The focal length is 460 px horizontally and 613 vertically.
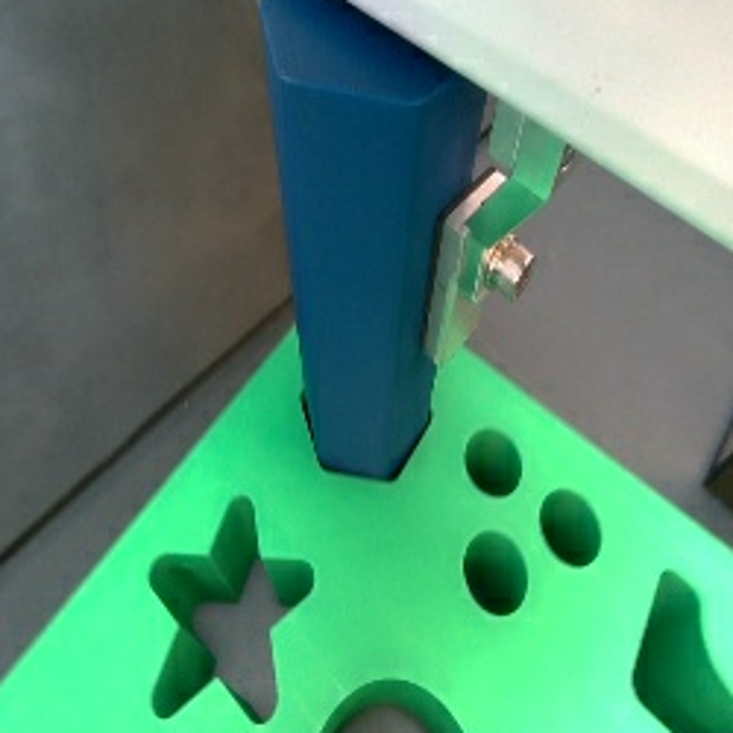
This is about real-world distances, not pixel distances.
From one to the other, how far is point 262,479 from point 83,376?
11.0 cm

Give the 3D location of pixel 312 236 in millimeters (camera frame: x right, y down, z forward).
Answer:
(-13, -23, 106)

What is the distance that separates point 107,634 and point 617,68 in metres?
0.172

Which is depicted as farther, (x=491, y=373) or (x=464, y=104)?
(x=491, y=373)

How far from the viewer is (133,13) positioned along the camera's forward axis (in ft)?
0.709

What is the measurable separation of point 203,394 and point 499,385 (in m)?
0.153

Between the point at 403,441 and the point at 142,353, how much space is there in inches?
5.63

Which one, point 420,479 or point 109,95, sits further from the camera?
point 109,95

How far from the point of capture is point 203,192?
0.238 metres

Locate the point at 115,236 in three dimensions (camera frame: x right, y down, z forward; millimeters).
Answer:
(-121, -47, 217)

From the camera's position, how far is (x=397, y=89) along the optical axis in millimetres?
85

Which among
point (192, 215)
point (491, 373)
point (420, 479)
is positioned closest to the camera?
point (420, 479)

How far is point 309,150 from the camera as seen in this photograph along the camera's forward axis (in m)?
0.093

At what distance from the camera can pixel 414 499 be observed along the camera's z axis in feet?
0.547

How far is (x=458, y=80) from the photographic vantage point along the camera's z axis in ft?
0.294

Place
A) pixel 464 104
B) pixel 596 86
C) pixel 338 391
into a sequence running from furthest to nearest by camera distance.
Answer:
pixel 338 391 → pixel 464 104 → pixel 596 86

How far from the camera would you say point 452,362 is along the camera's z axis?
7.70 inches

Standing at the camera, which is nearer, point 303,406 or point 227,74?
point 303,406

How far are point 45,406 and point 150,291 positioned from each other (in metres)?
0.061

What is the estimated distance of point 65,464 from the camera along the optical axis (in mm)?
212

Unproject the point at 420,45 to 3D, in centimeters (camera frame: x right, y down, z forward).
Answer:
(1.0, -4.4, 8.3)

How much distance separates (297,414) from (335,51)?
11.1 cm

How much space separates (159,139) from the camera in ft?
0.739
